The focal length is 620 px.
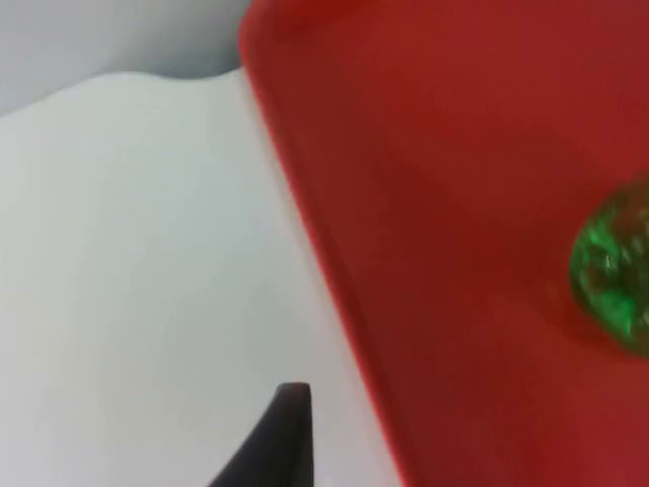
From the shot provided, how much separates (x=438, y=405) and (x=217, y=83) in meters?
0.170

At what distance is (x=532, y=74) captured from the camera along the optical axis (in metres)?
0.261

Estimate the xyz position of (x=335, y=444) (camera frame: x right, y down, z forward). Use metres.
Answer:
(0.002, 0.068, 0.223)

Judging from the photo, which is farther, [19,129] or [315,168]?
[19,129]

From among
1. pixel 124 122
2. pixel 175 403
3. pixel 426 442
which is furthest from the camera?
pixel 124 122

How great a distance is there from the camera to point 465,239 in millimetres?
238

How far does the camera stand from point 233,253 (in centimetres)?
25.2

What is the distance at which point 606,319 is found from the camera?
20.6cm

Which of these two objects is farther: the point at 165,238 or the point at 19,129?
the point at 19,129

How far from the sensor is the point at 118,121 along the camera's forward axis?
0.280m

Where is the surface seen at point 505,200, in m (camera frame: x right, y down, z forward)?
(0.069, -0.021, 0.242)

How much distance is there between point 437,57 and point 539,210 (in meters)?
0.082

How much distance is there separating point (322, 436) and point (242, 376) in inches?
1.48

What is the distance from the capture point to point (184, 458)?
0.747ft

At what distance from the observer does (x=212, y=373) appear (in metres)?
0.237

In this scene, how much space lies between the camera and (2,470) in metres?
0.234

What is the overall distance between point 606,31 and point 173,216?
0.198 metres

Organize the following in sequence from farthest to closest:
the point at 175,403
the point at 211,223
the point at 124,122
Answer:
1. the point at 124,122
2. the point at 211,223
3. the point at 175,403

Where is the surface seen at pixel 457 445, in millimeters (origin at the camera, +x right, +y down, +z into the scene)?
(44, 65, 214)

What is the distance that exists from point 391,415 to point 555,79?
6.01 inches

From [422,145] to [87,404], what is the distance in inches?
6.52

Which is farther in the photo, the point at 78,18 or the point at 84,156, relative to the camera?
the point at 84,156

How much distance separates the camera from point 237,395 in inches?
9.17
